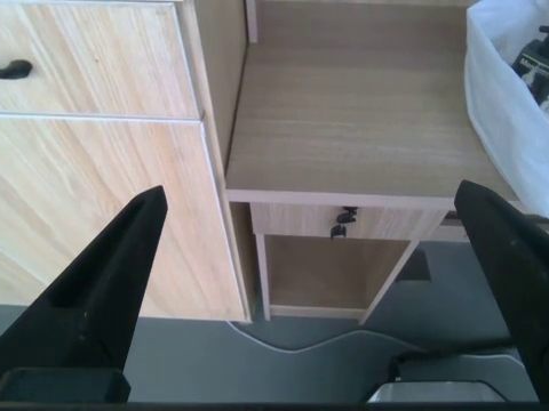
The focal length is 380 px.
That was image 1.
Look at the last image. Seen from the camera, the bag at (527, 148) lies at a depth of 17.7 in.
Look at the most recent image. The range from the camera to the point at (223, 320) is 43.5 in.
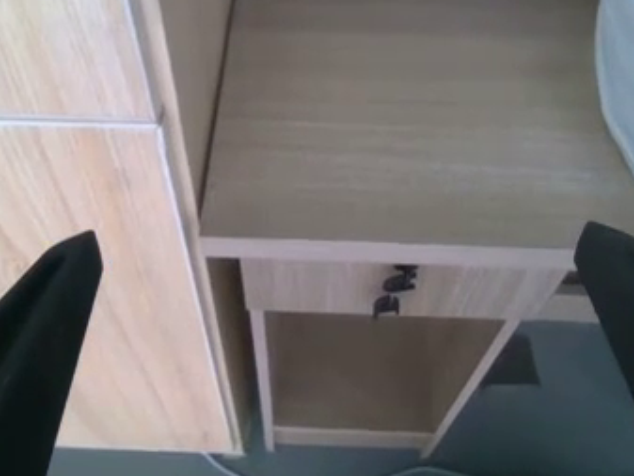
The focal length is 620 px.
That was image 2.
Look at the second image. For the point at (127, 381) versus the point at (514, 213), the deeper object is the point at (127, 381).
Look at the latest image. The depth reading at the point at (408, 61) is 24.7 in.
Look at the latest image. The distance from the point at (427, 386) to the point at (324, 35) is 24.8 in.
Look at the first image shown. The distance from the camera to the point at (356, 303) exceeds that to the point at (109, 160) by 21.2 in.
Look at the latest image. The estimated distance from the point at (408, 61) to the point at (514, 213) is 7.8 in.
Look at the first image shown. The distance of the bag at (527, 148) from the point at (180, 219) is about 18.7 in.
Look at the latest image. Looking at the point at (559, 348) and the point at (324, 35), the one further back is the point at (559, 348).
